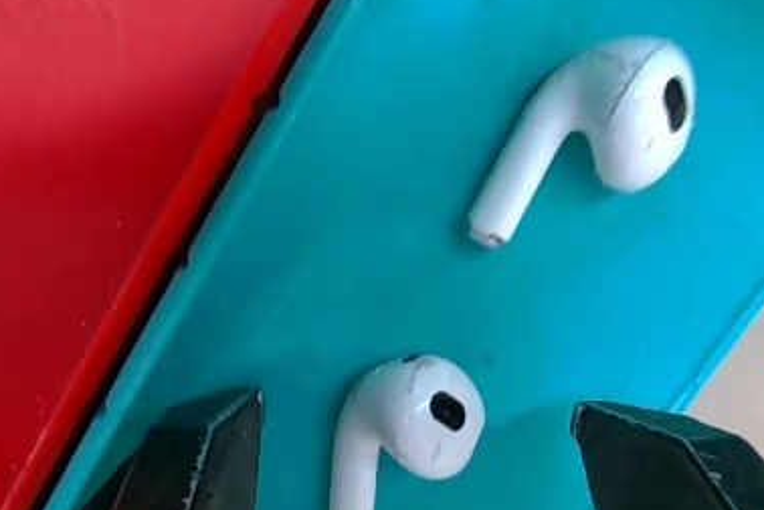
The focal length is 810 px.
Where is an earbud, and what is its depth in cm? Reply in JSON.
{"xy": [403, 432], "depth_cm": 9.8}
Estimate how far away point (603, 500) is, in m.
0.105
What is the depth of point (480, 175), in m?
0.101
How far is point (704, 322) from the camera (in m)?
0.113
